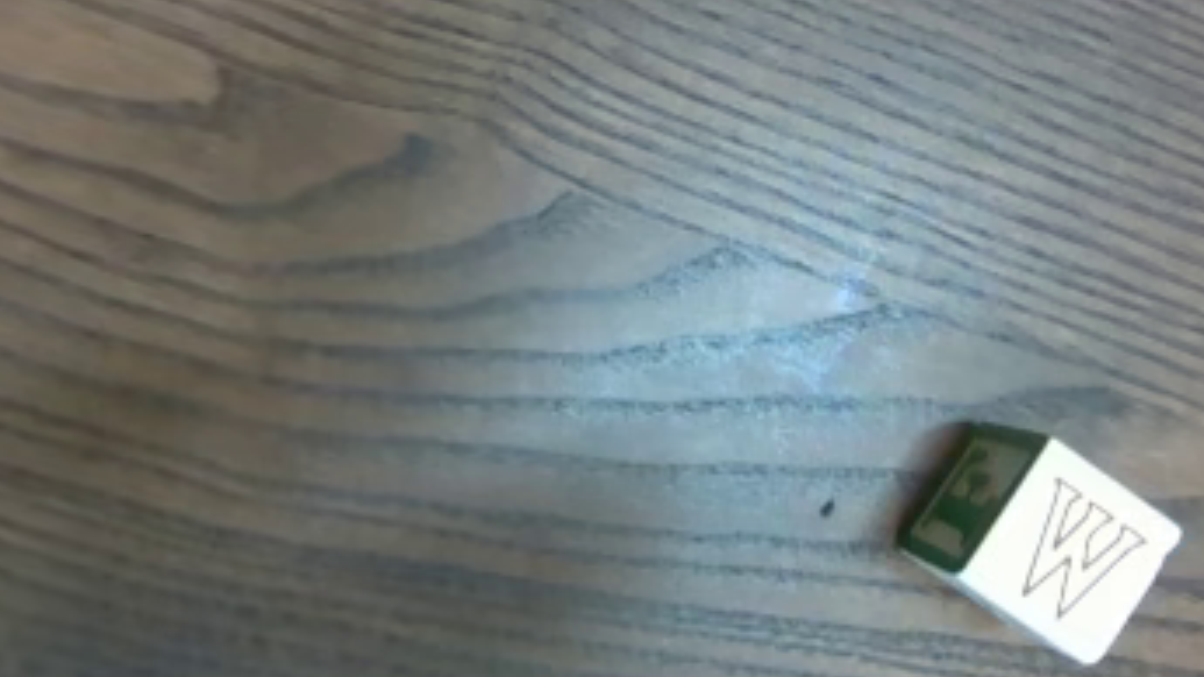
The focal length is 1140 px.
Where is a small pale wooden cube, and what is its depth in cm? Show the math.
Location: (1045, 539)
Endpoints: (993, 608), (1091, 464)
Apparent span = √((1091 − 993)² + (608 − 464)²) = 174 px
Actual span ≈ 3.0 cm
Distance = focal length × actual span / apparent span = 1140 × 3.0 / 174 = 19.7 cm
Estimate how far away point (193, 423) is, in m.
0.210
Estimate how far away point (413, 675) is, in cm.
21.7
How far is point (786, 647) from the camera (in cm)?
22.4
